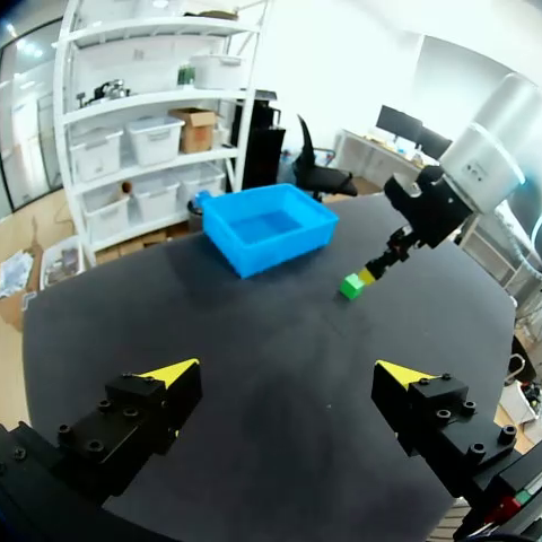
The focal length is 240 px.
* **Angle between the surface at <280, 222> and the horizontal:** 3°
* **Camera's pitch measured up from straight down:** 47°
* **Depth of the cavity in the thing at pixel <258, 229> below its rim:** 6.9 centimetres
